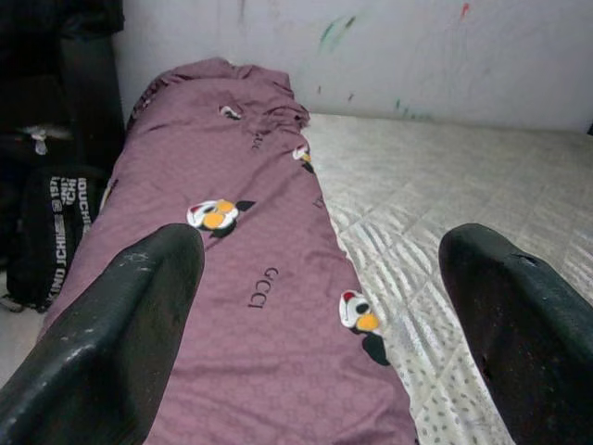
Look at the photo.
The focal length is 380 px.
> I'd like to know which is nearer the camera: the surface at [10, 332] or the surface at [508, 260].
surface at [508, 260]
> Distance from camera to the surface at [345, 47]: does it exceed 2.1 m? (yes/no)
No
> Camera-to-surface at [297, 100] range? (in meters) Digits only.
1.312
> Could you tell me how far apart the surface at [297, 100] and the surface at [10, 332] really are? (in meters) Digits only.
1.059
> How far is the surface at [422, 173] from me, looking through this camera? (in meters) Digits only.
1.021
